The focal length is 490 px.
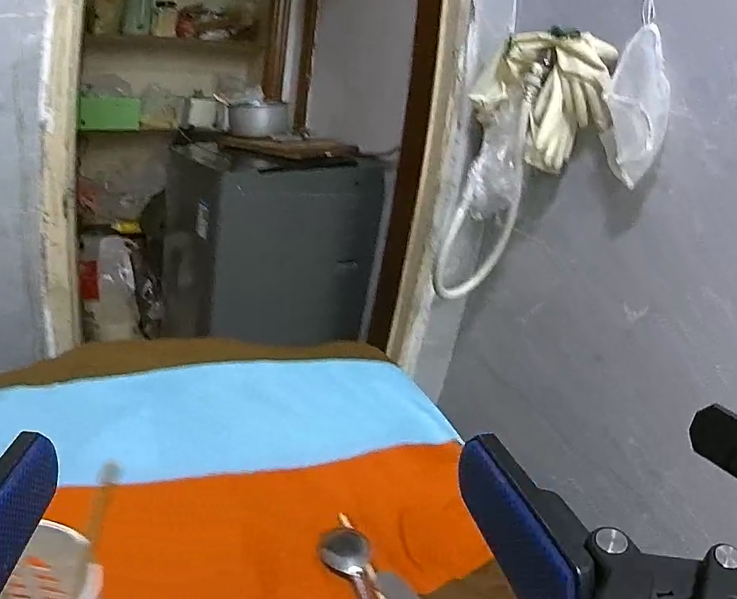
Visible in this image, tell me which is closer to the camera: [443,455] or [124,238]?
[443,455]

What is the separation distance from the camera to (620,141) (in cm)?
66.7

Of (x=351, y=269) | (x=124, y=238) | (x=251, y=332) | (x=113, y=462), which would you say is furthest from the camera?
(x=124, y=238)

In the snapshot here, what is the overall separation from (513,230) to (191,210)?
85.3 cm

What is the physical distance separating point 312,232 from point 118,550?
107.1 centimetres

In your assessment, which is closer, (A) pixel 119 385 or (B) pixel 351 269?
(A) pixel 119 385

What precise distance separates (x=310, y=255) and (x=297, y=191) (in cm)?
18.4

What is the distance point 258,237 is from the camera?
3.927 ft

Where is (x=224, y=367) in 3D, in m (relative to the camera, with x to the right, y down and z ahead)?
(-0.154, 0.075, 0.510)

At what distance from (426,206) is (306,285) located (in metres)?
0.478

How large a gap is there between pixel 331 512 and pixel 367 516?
1.23 inches

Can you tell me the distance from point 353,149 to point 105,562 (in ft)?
4.297

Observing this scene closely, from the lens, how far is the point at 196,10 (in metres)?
1.684

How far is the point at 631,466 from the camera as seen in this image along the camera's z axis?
738mm

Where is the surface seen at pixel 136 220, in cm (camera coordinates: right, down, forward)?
(-87.1, -30.6, 169.1)

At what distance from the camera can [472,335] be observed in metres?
1.096

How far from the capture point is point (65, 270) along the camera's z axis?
0.661m

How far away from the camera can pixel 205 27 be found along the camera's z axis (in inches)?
67.84

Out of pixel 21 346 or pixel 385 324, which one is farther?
pixel 385 324

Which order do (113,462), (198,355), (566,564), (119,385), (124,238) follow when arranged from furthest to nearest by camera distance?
(124,238) > (198,355) > (119,385) > (113,462) > (566,564)

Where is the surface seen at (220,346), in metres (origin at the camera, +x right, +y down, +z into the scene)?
(-0.170, 0.055, 0.550)

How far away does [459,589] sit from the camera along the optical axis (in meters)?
0.326

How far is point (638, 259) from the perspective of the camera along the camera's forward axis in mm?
732
